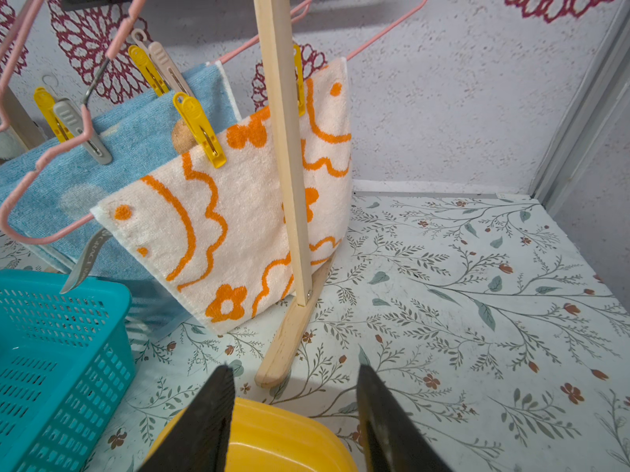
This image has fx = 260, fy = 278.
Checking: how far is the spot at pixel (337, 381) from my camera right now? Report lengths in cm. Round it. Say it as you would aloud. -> twenty-nine centimetres
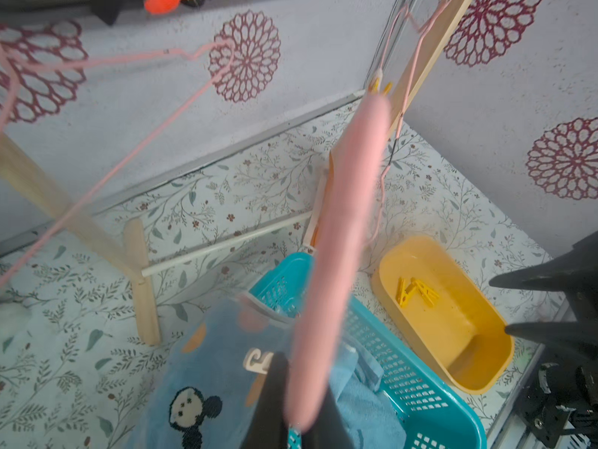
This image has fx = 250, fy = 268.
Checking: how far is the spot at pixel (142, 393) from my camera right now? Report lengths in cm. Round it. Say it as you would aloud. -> thirty-eight centimetres
